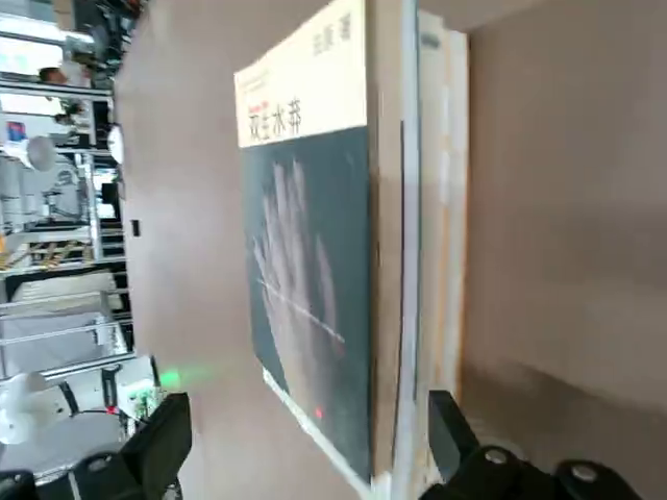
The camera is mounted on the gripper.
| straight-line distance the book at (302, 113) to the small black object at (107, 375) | 129.7 centimeters |
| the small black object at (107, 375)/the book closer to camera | the book |
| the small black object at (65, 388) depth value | 115.7 centimeters |
